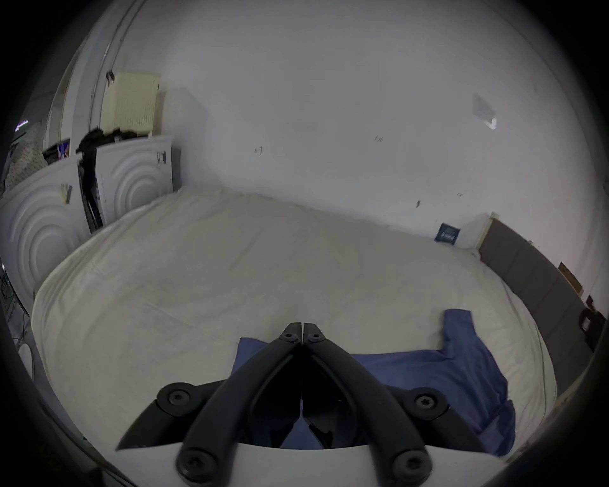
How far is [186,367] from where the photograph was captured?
22.7cm

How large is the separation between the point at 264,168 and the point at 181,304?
782 mm

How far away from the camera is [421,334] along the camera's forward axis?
0.373 meters

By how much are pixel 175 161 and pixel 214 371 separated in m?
1.085

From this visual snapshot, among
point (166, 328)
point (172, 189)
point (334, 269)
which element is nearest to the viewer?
point (166, 328)

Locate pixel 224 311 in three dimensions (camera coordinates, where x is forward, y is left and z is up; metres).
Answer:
(0.353, 0.176, -0.147)

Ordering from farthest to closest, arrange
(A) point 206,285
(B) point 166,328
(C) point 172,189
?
(C) point 172,189
(A) point 206,285
(B) point 166,328

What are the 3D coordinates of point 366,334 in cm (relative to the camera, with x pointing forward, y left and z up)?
(36.5, -14.0, -20.7)

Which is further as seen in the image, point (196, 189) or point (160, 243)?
point (196, 189)

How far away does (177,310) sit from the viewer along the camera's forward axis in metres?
0.320

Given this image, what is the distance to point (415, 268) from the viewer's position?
624mm

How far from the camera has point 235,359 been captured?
0.271 m

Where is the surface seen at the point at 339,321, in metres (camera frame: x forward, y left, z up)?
(0.389, -0.081, -0.178)

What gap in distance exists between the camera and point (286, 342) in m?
0.084

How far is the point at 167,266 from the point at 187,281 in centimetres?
9.9

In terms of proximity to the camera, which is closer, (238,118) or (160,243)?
(160,243)

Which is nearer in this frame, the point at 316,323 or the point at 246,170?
the point at 316,323

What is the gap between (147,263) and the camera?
400 mm

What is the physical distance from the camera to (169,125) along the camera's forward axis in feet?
2.221

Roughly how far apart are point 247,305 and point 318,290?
0.611ft

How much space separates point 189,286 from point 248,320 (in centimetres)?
18.1

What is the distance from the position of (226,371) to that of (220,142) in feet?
3.259

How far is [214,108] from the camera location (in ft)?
2.263
